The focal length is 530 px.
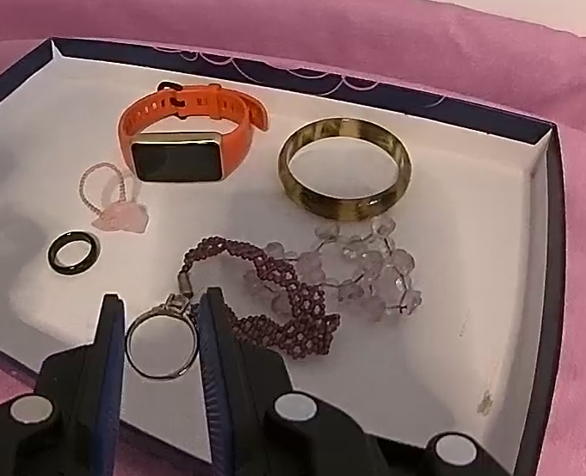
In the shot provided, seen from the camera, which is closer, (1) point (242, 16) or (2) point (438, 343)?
(2) point (438, 343)

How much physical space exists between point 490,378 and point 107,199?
0.184 m

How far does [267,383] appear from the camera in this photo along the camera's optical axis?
92mm

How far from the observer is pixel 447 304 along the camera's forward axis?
20.0 centimetres

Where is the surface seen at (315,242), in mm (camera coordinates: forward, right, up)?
(217, 9, -2)

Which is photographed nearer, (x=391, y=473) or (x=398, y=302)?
(x=391, y=473)

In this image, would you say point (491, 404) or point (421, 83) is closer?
point (491, 404)

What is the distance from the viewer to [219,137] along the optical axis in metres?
0.228

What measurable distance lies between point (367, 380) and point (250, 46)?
0.758ft

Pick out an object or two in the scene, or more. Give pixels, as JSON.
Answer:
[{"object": "black ring", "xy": [74, 252]}, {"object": "silver ring", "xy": [162, 344]}]

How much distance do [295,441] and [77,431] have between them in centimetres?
3.3

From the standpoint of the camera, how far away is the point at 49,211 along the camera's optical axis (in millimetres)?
230

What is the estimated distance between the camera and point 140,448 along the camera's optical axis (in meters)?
0.157

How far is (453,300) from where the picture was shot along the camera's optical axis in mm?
202

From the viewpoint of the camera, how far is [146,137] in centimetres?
22.9

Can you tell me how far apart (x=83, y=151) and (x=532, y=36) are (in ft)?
0.862

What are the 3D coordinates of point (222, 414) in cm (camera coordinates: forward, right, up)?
(8.4, -1.0, -2.9)

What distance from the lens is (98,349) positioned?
9.3 centimetres
